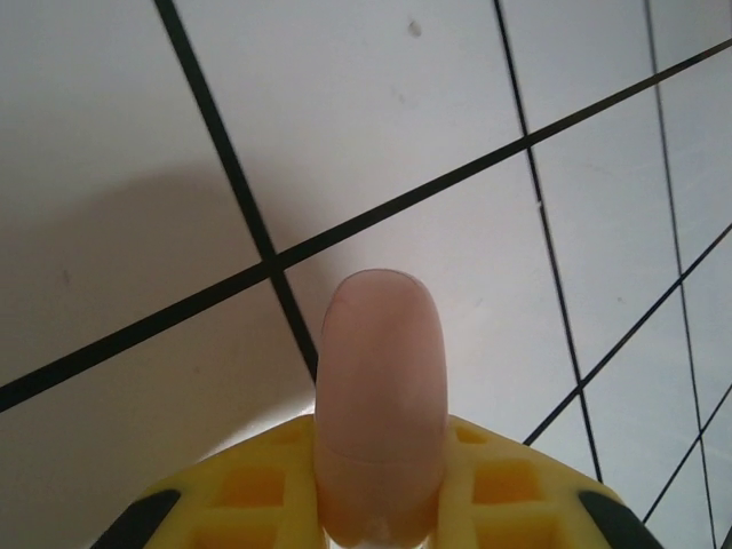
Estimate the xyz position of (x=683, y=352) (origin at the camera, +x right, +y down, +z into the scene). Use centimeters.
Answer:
(17.0, 4.0, 23.8)

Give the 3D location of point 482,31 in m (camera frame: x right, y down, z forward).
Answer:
(0.036, -0.074, 0.136)

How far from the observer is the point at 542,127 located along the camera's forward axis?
15.6 centimetres

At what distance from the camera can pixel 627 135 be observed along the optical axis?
0.19 meters

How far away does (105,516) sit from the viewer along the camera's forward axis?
0.285 feet

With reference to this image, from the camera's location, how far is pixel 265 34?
9.8cm

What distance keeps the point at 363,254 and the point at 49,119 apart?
0.07 meters

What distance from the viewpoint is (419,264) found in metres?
0.13

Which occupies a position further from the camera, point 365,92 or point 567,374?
point 567,374

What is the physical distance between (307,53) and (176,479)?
9.1cm

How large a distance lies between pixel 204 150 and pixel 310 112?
27 millimetres

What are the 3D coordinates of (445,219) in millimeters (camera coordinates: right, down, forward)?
(24, -17, 133)

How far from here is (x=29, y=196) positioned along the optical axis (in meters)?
0.08

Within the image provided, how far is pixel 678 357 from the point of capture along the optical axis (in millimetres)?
235

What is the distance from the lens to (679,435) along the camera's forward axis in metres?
0.24

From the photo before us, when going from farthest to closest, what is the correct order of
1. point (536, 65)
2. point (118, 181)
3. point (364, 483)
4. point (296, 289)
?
point (536, 65) → point (296, 289) → point (118, 181) → point (364, 483)

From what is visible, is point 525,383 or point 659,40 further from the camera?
point 659,40

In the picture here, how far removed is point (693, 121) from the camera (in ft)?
0.74

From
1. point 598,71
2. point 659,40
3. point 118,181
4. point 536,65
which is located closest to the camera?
point 118,181

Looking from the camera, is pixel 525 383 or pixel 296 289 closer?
pixel 296 289

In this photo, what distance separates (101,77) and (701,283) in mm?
288

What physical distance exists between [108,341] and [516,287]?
122mm

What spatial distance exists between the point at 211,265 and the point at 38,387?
3.7cm
